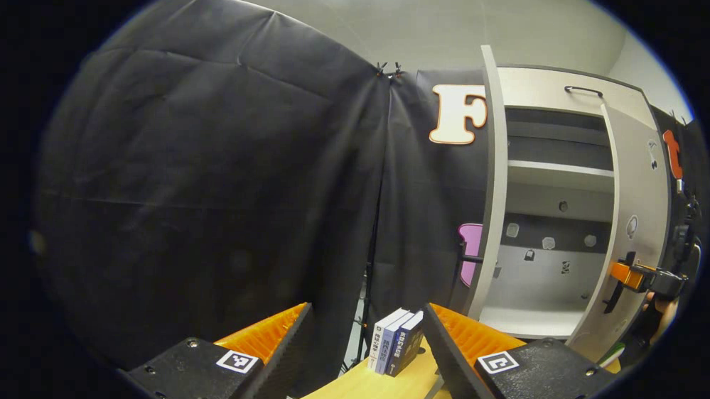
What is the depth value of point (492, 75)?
approx. 206 mm
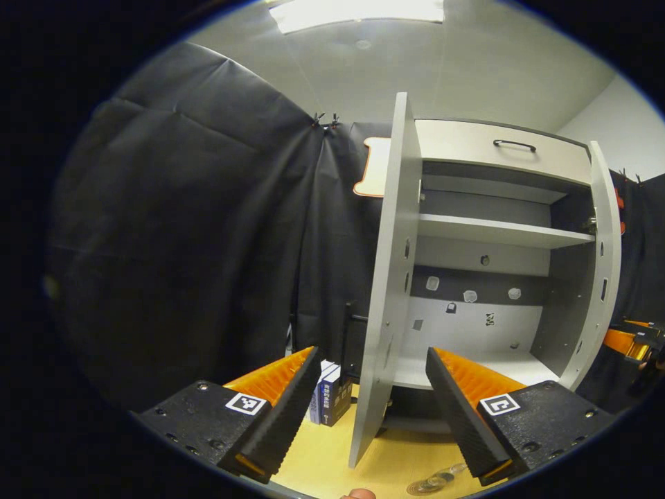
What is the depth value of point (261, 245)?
approx. 654 mm
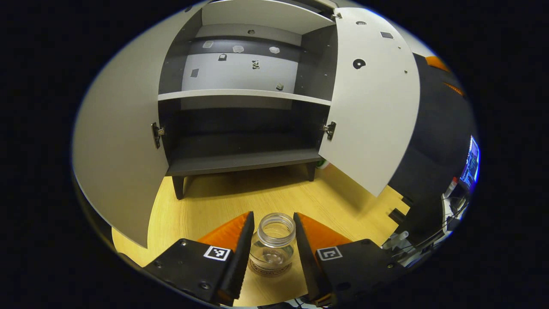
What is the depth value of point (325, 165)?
approx. 528 mm
